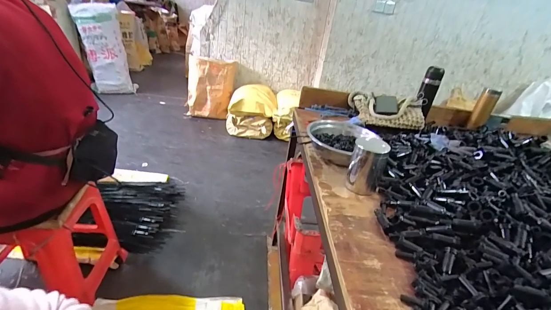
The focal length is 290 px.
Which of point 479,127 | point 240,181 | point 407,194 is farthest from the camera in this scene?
point 240,181

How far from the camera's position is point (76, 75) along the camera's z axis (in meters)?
0.753

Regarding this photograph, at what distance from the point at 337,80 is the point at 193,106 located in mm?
1318

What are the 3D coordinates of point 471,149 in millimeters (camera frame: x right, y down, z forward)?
(560, -17, 821)

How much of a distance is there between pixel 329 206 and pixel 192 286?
3.021 feet

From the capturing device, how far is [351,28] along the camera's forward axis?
2.261 m

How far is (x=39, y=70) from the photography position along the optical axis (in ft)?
2.141

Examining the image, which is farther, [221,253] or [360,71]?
[360,71]

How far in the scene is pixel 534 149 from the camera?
82.2cm

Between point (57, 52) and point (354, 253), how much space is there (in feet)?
2.745

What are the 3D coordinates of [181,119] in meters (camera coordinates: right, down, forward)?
(-0.830, -0.315, 2.526)

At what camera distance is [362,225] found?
58.6cm

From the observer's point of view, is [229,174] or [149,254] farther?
[229,174]

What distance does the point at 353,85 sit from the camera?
2577mm

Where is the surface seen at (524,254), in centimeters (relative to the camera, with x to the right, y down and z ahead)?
(41.5, 16.7, 48.0)

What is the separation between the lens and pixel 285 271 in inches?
46.01

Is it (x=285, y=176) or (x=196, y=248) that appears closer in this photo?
(x=285, y=176)

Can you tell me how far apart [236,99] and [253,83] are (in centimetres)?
47.4

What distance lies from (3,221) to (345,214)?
823 millimetres

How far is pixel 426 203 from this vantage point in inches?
24.14

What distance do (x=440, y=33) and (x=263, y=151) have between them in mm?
1757

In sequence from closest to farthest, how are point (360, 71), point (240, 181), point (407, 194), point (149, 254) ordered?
point (407, 194) < point (149, 254) < point (240, 181) < point (360, 71)

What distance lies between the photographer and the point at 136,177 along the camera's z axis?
172.0 cm
